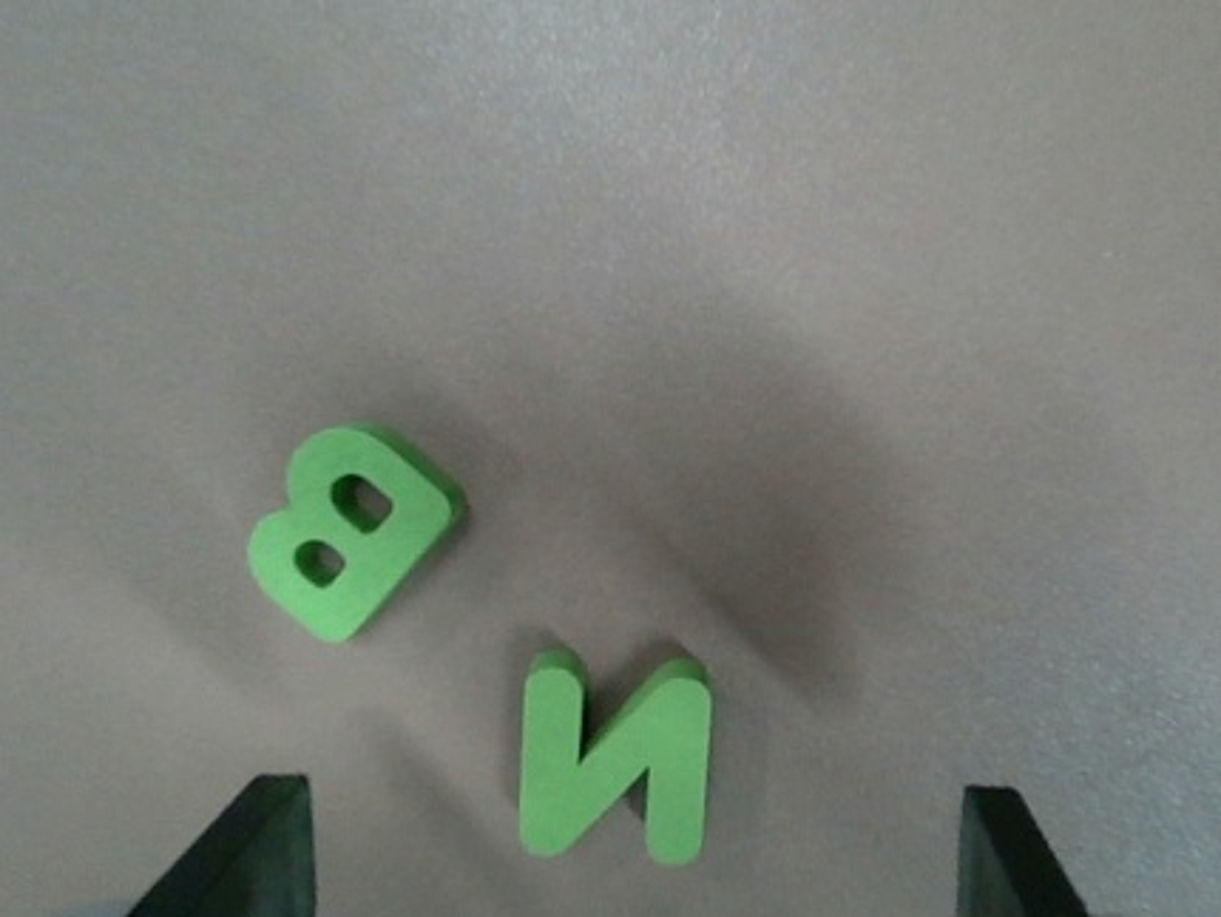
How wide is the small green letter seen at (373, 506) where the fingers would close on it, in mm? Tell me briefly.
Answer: Maybe 33 millimeters.
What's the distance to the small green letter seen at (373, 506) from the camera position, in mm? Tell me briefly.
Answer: 179 millimeters, roughly.
